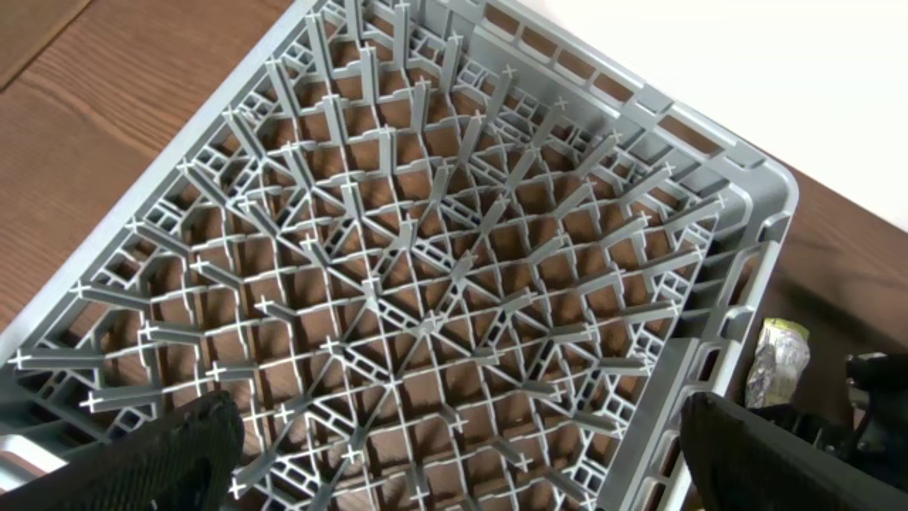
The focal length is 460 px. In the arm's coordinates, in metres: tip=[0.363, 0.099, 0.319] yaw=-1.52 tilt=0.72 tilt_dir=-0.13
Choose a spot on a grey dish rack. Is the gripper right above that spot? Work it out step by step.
Grey dish rack: pixel (436, 247)
Where the gripper would land: (397, 386)
Error right in the picture: about 0.031 m
Error up in the picture: about 0.127 m
Picture right, in the arm's axes = (cos(yaw), sin(yaw)) = (cos(-1.52), sin(-1.52)) = (0.051, -0.999)
Picture up, in the arm's axes = (-sin(yaw), cos(yaw)) = (0.999, 0.051)
Move = error right * picture right + error up * picture up = 0.031 * (0.051, -0.999) + 0.127 * (0.999, 0.051) = (0.128, -0.024) m
New position = tip + move = (0.363, 0.099) + (0.128, -0.024) = (0.491, 0.075) m
Distance to move = sqrt(0.128^2 + (-0.024)^2) = 0.130 m
Lined up (within 0.02 m)? 0.130 >= 0.02, so no
